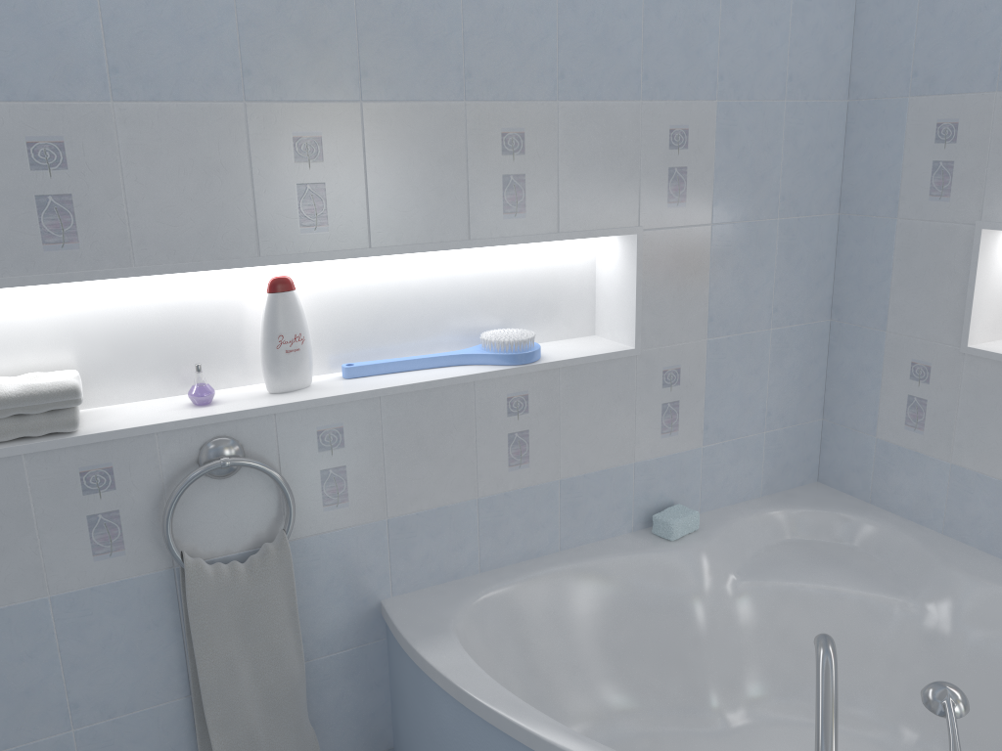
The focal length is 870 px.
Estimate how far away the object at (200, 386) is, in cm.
198.0
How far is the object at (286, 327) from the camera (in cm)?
205.8
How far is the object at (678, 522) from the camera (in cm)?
255.5
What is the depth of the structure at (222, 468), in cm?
195.2
